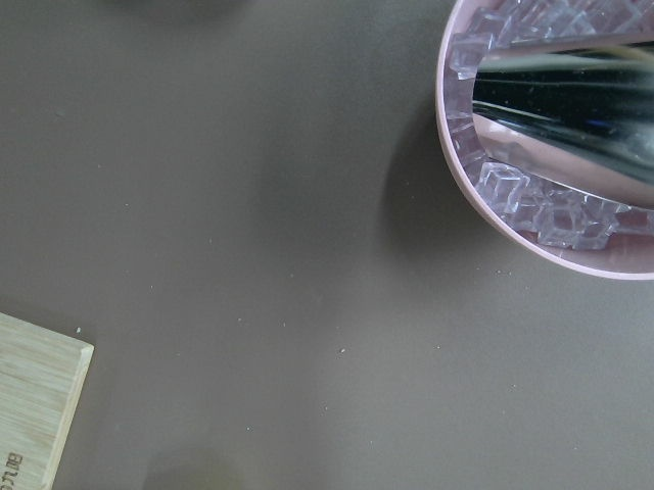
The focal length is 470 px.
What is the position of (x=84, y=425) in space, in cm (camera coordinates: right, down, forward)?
(-17.9, 13.4, 34.7)

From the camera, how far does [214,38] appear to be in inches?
13.82

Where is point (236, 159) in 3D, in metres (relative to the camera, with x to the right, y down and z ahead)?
(-0.068, -0.062, 0.348)

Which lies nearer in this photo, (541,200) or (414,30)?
(541,200)

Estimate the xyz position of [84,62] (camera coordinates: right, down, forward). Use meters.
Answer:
(-0.183, -0.136, 0.353)

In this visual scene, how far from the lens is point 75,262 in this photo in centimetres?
35.0

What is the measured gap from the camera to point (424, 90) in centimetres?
34.6

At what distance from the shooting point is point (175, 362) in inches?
13.63

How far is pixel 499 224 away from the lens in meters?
0.247

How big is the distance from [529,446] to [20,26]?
0.489 metres

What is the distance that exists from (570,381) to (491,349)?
61mm

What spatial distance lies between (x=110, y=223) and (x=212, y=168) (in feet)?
0.279

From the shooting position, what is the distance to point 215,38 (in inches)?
13.82

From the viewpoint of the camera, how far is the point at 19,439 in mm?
332

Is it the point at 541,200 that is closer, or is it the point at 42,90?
the point at 541,200

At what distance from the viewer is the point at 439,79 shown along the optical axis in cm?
24.9

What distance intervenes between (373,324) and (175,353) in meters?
0.147

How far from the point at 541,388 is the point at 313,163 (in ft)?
0.759

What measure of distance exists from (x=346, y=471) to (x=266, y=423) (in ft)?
0.222

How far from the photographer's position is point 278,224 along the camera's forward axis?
1.137 ft

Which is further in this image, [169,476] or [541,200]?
[169,476]
